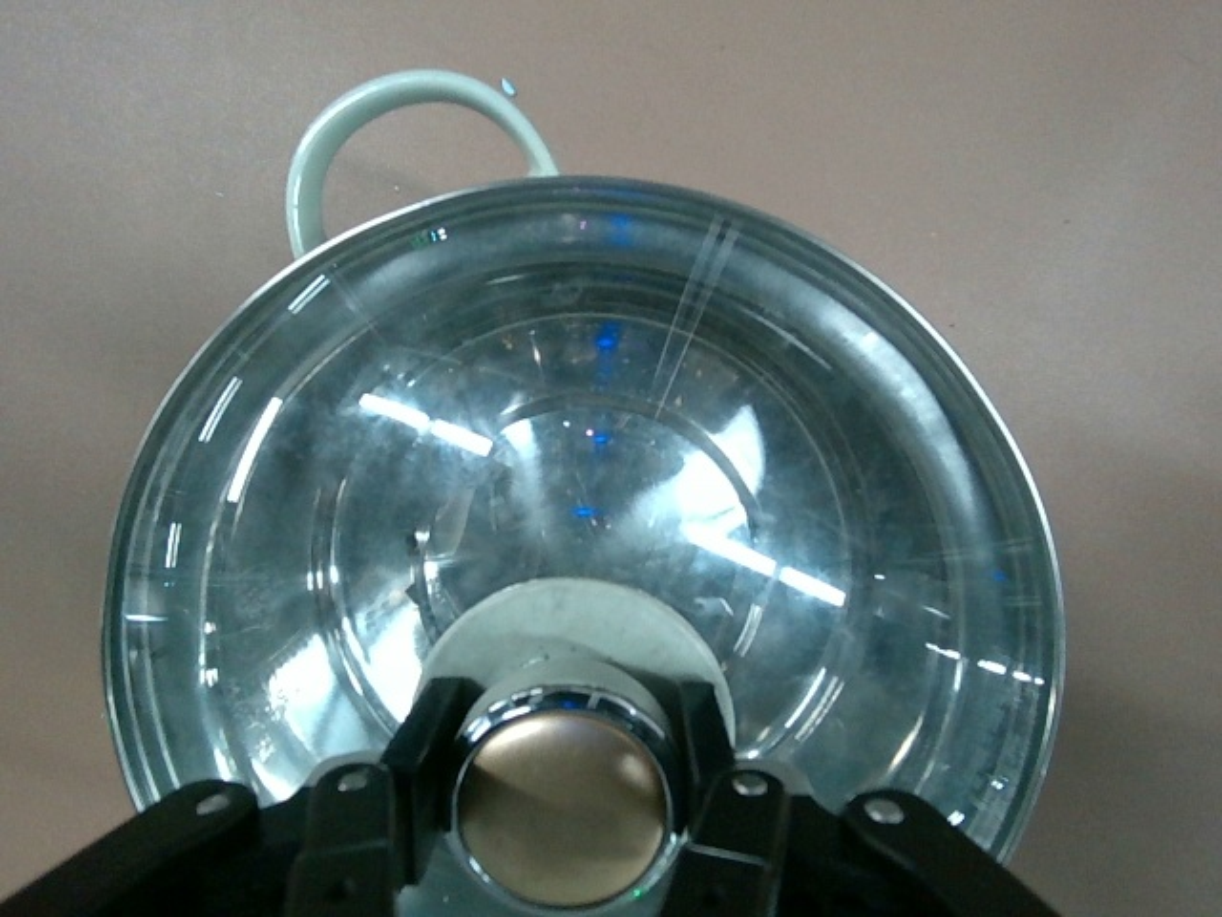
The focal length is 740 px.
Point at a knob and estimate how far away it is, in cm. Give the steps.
Position in the image: (568, 812)
Opposite edges: (457, 784), (669, 784)
Span in the image = 669 − 457 = 212 px
Actual span ≈ 3.6 cm
Depth = focal length × actual span / span in the image = 740 × 3.6 / 212 = 12.6 cm
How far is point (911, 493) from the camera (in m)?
0.208
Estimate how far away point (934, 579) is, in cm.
21.2
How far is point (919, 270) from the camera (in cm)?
30.6
